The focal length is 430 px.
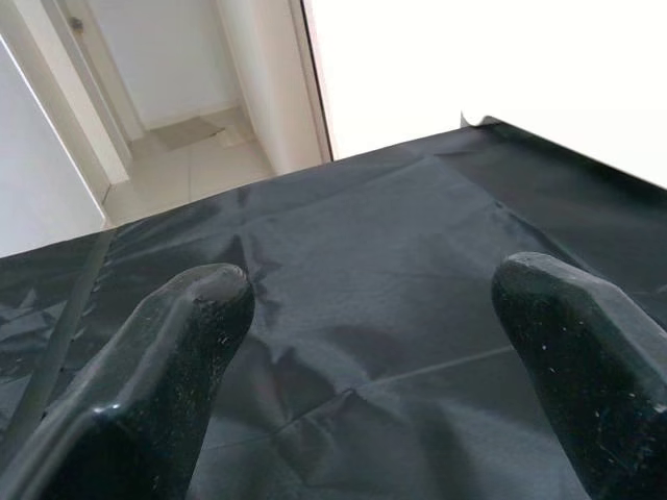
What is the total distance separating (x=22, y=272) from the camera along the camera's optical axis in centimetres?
42.1

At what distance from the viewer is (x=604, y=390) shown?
0.065 metres

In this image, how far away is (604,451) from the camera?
0.213 feet

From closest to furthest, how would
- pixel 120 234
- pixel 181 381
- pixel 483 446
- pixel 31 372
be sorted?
pixel 181 381 < pixel 483 446 < pixel 31 372 < pixel 120 234

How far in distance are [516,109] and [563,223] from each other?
195 millimetres

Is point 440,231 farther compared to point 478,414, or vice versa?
point 440,231

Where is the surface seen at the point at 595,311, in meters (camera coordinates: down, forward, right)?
(0.010, 0.068, 0.042)

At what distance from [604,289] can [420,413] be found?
0.465 feet

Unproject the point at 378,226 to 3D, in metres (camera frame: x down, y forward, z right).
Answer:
(-0.019, 0.350, 0.037)

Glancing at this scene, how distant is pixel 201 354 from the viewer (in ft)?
0.240

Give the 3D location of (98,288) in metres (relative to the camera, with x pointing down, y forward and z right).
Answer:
(0.033, 0.366, -0.202)

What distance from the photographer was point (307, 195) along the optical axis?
1.398 ft

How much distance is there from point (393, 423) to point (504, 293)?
12.3cm

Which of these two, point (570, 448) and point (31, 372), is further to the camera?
point (31, 372)

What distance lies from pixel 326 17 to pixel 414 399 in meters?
0.766

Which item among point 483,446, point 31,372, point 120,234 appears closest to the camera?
point 483,446

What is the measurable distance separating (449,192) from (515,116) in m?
0.146

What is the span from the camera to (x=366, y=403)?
0.671 ft

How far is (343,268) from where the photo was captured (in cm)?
30.7

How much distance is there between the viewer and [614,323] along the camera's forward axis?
2.55 inches

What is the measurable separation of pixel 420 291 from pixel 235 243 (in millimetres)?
181

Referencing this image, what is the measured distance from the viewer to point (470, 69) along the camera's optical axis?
1.668 ft

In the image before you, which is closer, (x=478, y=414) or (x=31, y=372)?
(x=478, y=414)
